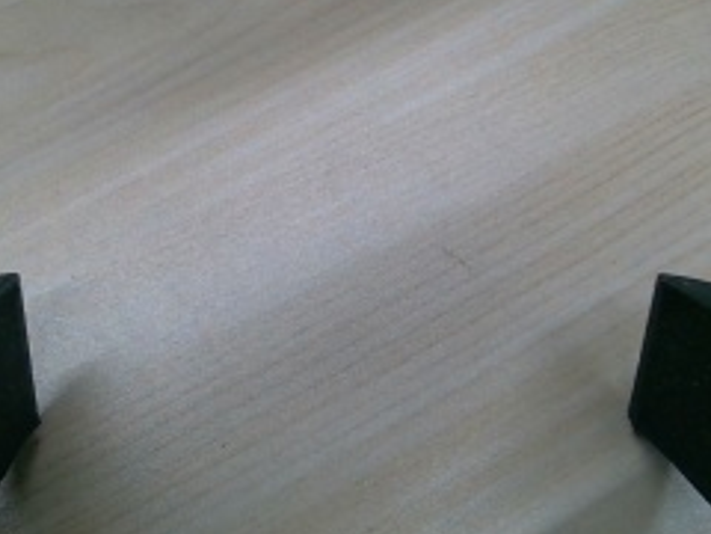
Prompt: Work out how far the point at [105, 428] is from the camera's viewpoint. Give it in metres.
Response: 0.095 metres.

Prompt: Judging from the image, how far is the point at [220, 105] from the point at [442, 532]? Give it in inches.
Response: 3.3 inches.

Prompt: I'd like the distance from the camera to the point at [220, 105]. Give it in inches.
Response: 4.9 inches.

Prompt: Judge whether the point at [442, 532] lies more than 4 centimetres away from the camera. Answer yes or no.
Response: Yes.

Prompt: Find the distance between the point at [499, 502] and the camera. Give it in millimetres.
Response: 96 millimetres.

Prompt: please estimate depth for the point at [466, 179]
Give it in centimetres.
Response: 12.1 centimetres.

